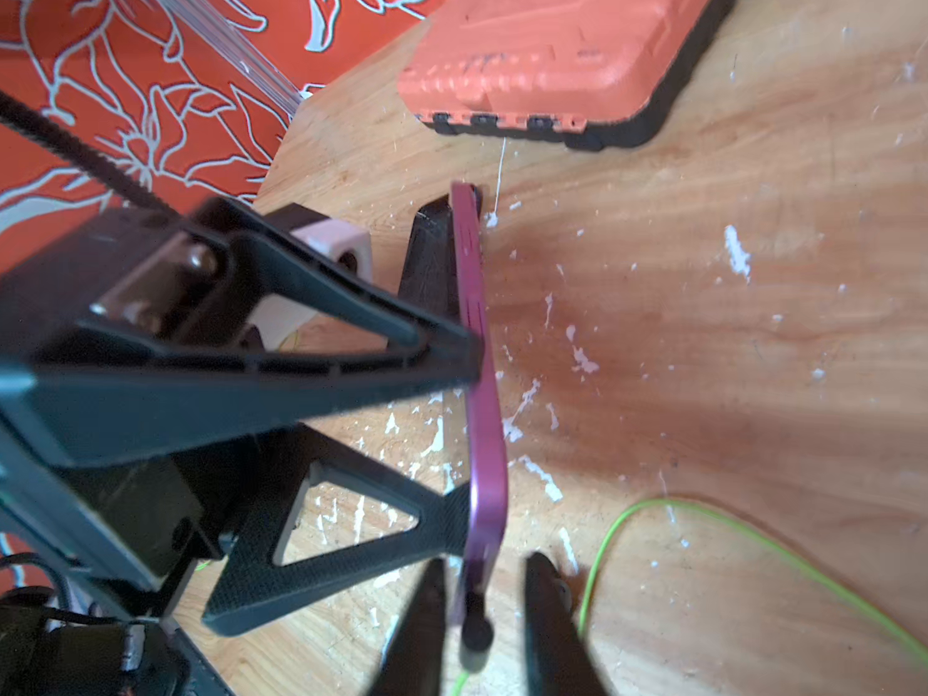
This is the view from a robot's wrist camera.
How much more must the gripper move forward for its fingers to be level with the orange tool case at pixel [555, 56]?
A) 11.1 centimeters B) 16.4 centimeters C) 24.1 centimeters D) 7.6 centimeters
C) 24.1 centimeters
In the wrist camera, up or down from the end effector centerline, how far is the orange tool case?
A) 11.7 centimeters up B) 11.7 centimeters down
A) 11.7 centimeters up
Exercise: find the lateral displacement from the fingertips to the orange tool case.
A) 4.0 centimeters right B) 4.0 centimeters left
A) 4.0 centimeters right
